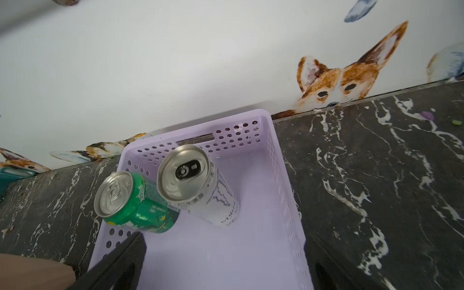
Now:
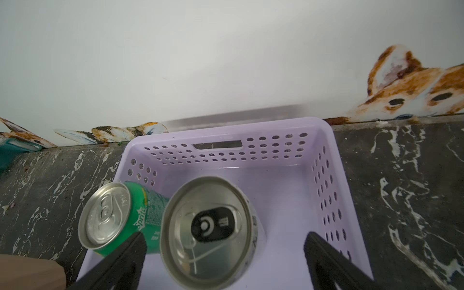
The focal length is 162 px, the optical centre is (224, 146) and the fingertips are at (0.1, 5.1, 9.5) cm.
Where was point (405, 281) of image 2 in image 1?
[334, 212]
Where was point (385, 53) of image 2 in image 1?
[301, 61]
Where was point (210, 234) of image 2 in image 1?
[187, 174]
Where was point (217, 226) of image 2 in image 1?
[190, 170]
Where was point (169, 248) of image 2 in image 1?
[163, 189]
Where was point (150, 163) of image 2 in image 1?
[143, 164]
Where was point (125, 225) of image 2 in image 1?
[130, 197]
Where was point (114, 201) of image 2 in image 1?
[120, 184]
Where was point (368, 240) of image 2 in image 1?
[310, 191]
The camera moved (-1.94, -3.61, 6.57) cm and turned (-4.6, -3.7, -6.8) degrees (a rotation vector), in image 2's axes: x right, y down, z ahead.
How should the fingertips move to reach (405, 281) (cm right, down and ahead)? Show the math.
In image 1: (334, 212)
Lens distortion: small
With the camera's turn undone = (334, 212) rotated by (4.6, 3.7, 6.8) degrees = (338, 213)
Disparity in y = 213 - 281 = -68 px
Pixels from centre = 213 - 146 = 67 px
Depth = (focal length * move down - pixels from centre * move ahead) / disparity = (162 * (-3.61) - 67 * 6.57) / (-68) = (-584.82 - 440.19) / (-68) = -1025.01 / (-68) = 15.1 cm
Right of the camera ≈ 16.9 cm
Down from the camera ≈ 11.7 cm
From the fingertips = (right, down, depth) - fingertips = (16.9, 11.7, 15.1) - (0.1, 5.1, 9.5) = (16.8, 6.6, 5.6) cm
Would closing now pinch that exact spot? no
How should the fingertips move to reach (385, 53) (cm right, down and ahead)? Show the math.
In image 1: (301, 61)
Lens distortion: small
With the camera's turn undone = (301, 61) rotated by (4.6, 3.7, 6.8) degrees = (329, 52)
Disparity in x = 329 - 385 = -56 px
Pixels from centre = 329 - 224 = 105 px
Depth = (focal length * move right - pixels from centre * move ahead) / disparity = (162 * (-1.94) - 105 * 6.57) / (-56) = (-314.28 - 689.85) / (-56) = -1004.13 / (-56) = 17.9 cm
Right of the camera ≈ 17.8 cm
Down from the camera ≈ -9.7 cm
From the fingertips = (right, down, depth) - fingertips = (17.8, -9.7, 17.9) - (0.1, 5.1, 9.5) = (17.7, -14.8, 8.4) cm
Would closing now pinch that exact spot? no
